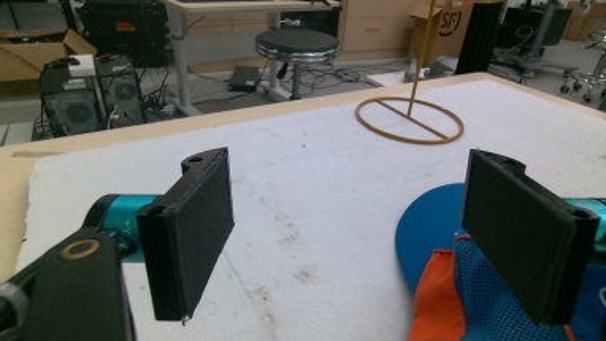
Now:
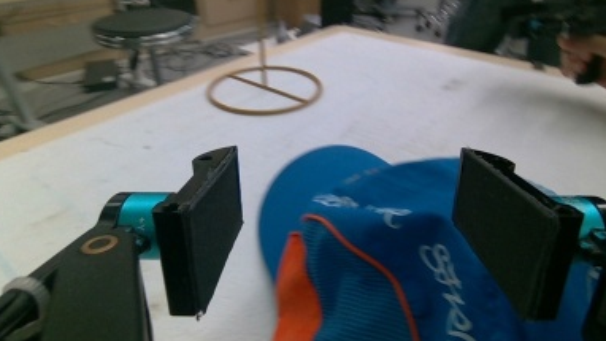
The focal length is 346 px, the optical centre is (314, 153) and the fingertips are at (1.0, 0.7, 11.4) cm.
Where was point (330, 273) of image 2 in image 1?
[484, 290]
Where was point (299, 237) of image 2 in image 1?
[446, 254]
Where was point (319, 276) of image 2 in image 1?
[471, 291]
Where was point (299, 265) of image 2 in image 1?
[445, 278]
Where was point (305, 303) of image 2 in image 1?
[450, 312]
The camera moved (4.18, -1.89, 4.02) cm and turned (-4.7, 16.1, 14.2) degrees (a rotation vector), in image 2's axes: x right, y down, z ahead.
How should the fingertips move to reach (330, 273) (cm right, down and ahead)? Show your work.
In image 1: (484, 290)
Lens distortion: small
With the camera's turn undone = (484, 290) rotated by (4.7, -16.1, -14.2) degrees = (395, 218)
Shift in x = 395 − 330 = 65 px
Pixels from centre = 395 − 314 = 81 px
Depth = (focal length × move right − pixels from centre × move ahead) ÷ shift = (346 × 4.18 − 81 × 4.02) ÷ 65 = (1446.28 − 325.62) ÷ 65 = 1120.66 ÷ 65 = 17.2 cm
Right of the camera = (x − centre x) × depth ÷ focal length = (330 − 314) × 17.2 ÷ 346 = 0.8 cm
Down from the camera = (y − centre y) × depth ÷ focal length = (273 − 153) × 17.2 ÷ 346 = 6.0 cm
Offset = (right, down, depth) − fingertips = (0.8, 6.0, 17.2) − (1.0, 0.7, 11.4) = (-0.2, 5.3, 5.8) cm
Would the fingertips close on that exact spot? no
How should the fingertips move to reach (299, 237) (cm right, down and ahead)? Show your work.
In image 1: (446, 254)
Lens distortion: small
With the camera's turn undone = (446, 254) rotated by (4.7, -16.1, -14.2) degrees = (358, 197)
Shift in x = 358 − 299 = 59 px
Pixels from centre = 358 − 314 = 44 px
Depth = (focal length × move right − pixels from centre × move ahead) ÷ shift = (346 × 4.18 − 44 × 4.02) ÷ 59 = (1446.28 − 176.88) ÷ 59 = 1269.4 ÷ 59 = 21.5 cm
Right of the camera = (x − centre x) × depth ÷ focal length = (299 − 314) × 21.5 ÷ 346 = -0.9 cm
Down from the camera = (y − centre y) × depth ÷ focal length = (237 − 153) × 21.5 ÷ 346 = 5.2 cm
Offset = (right, down, depth) − fingertips = (-0.9, 5.2, 21.5) − (1.0, 0.7, 11.4) = (-1.9, 4.5, 10.1) cm
Would the fingertips close on that exact spot? no
